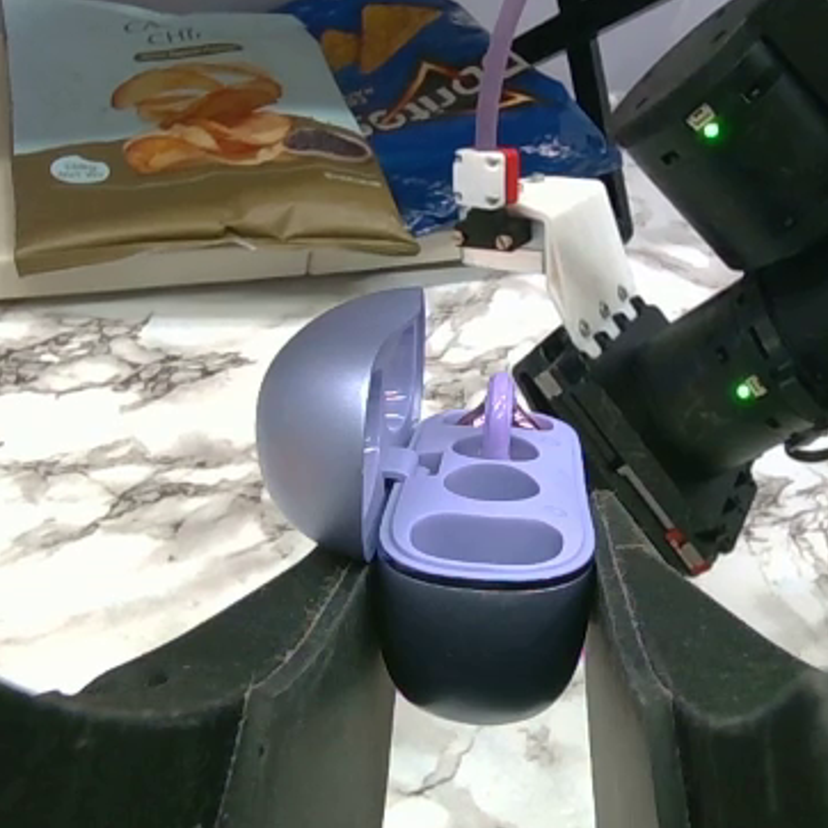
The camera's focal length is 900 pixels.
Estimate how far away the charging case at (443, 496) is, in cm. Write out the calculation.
Real size ≈ 5.5 cm
Edge pixels: (323, 314), (567, 682)
Apparent size = √((567 - 323)² + (682 - 314)²) = 442 px
Depth = focal length · real size / apparent size = 900 · 5.5 / 442 = 11.2 cm
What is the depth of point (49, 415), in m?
0.38
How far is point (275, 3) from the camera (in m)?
0.67
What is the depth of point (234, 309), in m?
0.47
